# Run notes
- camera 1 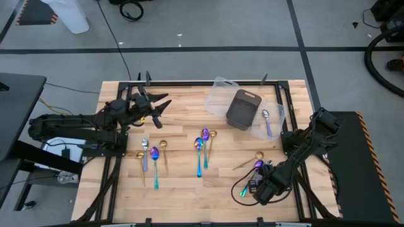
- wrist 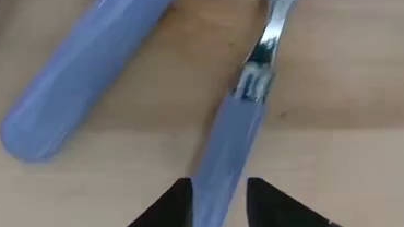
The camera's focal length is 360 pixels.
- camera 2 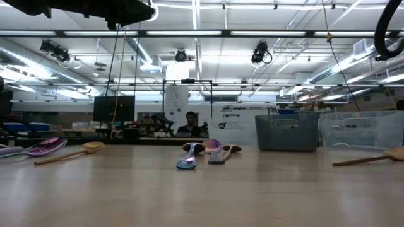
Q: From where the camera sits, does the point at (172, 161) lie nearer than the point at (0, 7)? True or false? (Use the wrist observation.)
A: false
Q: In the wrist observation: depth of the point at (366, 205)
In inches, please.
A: about 5.3 inches
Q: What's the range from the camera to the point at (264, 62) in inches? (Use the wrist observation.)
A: about 4.1 inches
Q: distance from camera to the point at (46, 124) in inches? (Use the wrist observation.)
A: about 3.9 inches
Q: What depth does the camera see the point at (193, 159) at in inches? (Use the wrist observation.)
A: about 4.6 inches
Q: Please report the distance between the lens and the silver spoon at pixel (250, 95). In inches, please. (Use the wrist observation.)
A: about 4.2 inches
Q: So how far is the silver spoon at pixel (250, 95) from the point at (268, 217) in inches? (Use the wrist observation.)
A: about 1.4 inches
